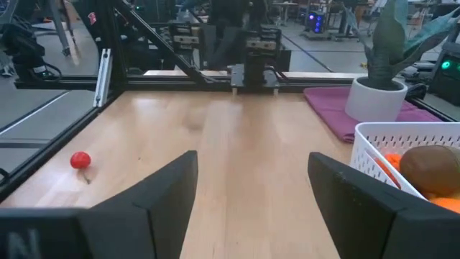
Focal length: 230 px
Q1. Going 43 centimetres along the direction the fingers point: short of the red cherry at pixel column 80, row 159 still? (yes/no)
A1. No.

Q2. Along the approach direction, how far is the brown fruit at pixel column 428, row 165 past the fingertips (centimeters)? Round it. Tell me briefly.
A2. Around 11 centimetres forward.

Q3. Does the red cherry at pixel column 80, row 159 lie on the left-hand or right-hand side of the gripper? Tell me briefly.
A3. Hmm, left.

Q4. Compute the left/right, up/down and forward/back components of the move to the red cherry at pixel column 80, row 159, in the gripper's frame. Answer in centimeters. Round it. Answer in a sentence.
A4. In the end effector's own frame, reaching the red cherry at pixel column 80, row 159 takes a move of 23 centimetres left, 10 centimetres down and 20 centimetres forward.

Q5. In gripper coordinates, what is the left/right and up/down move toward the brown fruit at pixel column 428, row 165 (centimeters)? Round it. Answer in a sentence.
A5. The gripper should go 19 centimetres right and 6 centimetres down.

